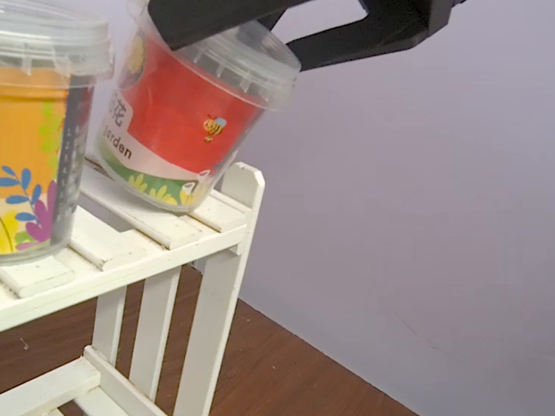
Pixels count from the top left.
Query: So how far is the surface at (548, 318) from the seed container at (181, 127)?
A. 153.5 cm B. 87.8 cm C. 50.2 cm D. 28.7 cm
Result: C. 50.2 cm
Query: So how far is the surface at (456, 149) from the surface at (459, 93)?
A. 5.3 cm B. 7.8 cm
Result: A. 5.3 cm
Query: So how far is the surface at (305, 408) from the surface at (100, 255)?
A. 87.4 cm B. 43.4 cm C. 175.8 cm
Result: B. 43.4 cm
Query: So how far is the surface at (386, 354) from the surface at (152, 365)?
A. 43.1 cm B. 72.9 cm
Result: A. 43.1 cm
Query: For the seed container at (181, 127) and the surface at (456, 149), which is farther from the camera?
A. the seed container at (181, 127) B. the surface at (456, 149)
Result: B. the surface at (456, 149)
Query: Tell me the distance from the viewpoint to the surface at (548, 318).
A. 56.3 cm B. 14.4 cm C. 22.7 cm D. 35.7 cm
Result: A. 56.3 cm
